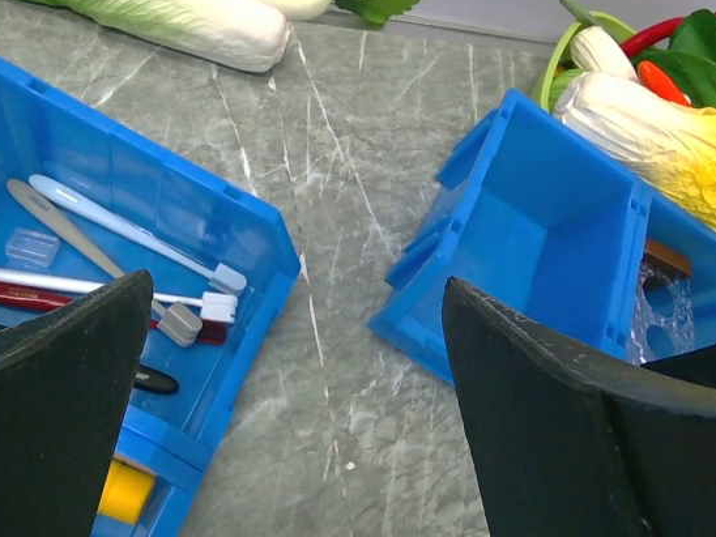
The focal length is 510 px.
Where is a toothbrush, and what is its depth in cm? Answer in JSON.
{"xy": [226, 278], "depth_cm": 39.1}
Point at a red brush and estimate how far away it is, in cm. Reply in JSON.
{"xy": [13, 295], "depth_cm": 34.7}
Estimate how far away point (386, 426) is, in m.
0.41
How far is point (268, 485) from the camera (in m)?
0.36
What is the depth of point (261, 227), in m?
0.34
